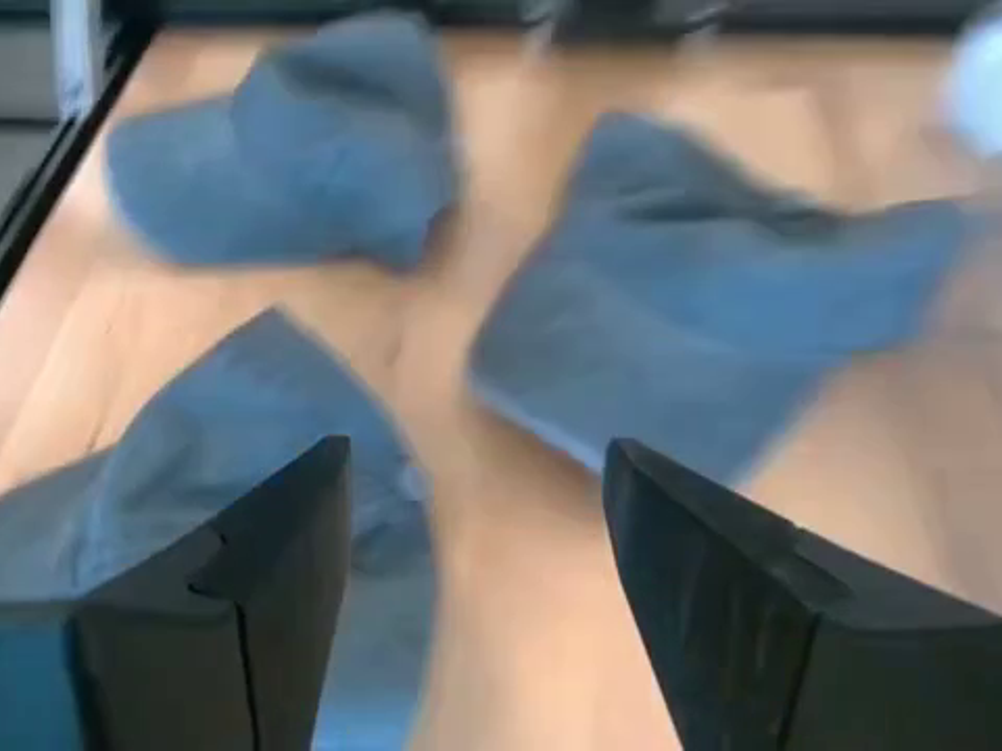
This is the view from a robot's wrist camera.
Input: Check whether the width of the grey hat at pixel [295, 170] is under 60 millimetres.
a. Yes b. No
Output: b.
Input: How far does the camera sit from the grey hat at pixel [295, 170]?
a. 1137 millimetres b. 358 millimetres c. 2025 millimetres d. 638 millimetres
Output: b.
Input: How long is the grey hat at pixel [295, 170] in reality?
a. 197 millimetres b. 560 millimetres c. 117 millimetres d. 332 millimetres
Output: a.
